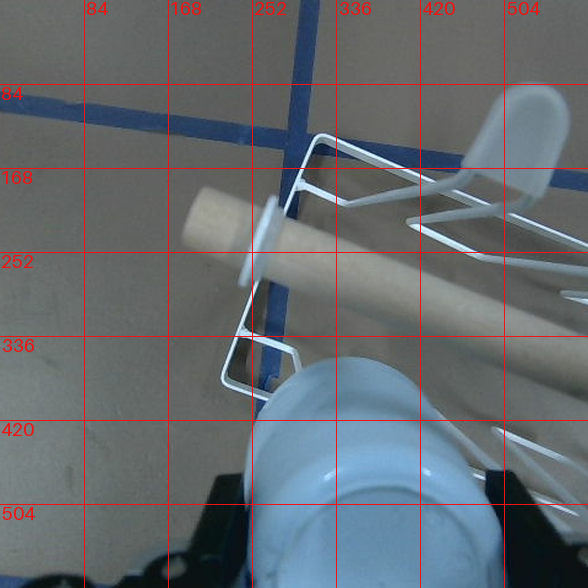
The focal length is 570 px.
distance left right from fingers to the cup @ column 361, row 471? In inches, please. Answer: 0.1 left
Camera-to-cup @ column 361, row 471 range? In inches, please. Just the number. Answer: 5.2
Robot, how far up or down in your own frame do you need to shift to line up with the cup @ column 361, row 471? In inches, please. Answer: 0.8 up
